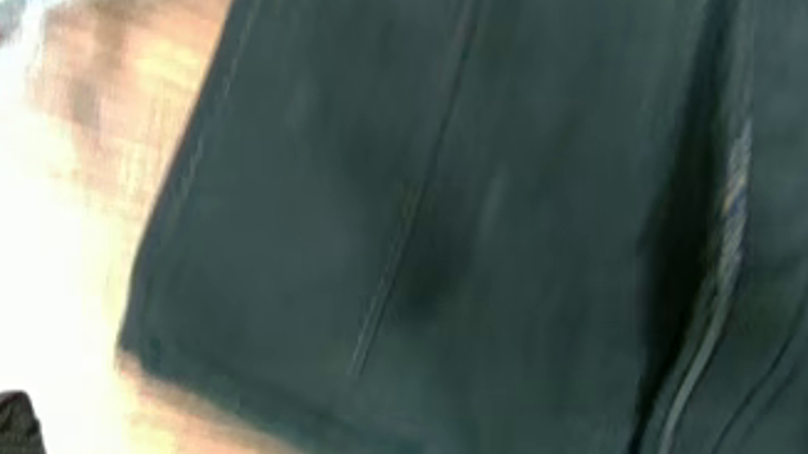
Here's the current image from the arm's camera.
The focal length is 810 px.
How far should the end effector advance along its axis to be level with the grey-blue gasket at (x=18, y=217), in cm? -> not in view
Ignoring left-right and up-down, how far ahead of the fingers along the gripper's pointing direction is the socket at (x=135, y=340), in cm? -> socket not found
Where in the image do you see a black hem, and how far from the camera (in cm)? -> (x=727, y=247), 19.1 cm
